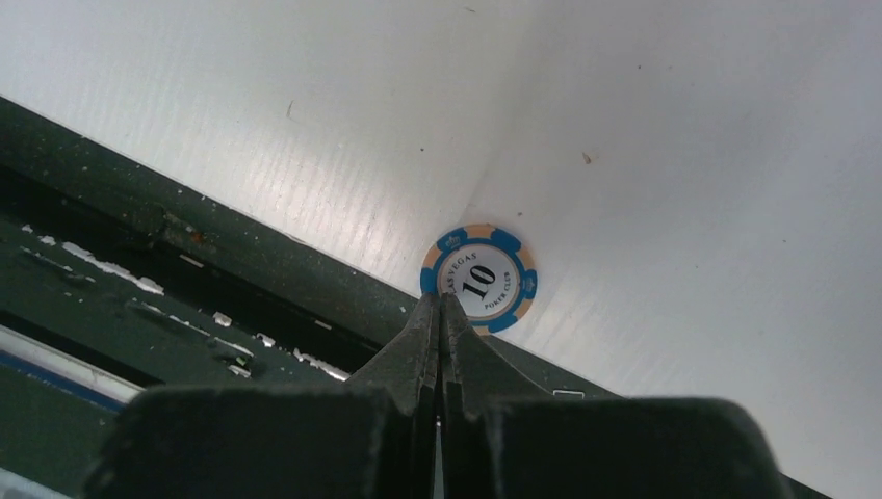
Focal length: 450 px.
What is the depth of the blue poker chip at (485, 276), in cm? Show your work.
True size ≈ 3.9 cm
Opposite edges: (438, 241), (528, 308)
Size in pixels = √((528 - 438)² + (308 - 241)²) = 112 px
Distance from the camera = focal length × true size / size in pixels = 450 × 3.9 / 112 = 15.7 cm
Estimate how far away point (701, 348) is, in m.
0.16
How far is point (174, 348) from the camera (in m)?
0.17
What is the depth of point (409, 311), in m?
0.17
